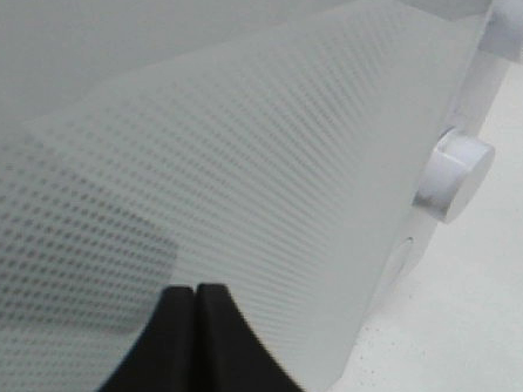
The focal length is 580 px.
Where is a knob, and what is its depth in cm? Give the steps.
Pixel: (460, 161)
Edge pixels: (433, 216), (472, 137)
Size in pixels = √((472 - 433)² + (216 - 137)²) = 88 px
Actual size ≈ 4.0 cm
Distance = focal length · actual size / size in pixels = 580 · 4.0 / 88 = 26.4 cm
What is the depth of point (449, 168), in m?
0.257
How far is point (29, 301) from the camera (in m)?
0.109
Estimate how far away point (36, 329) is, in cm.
11.4
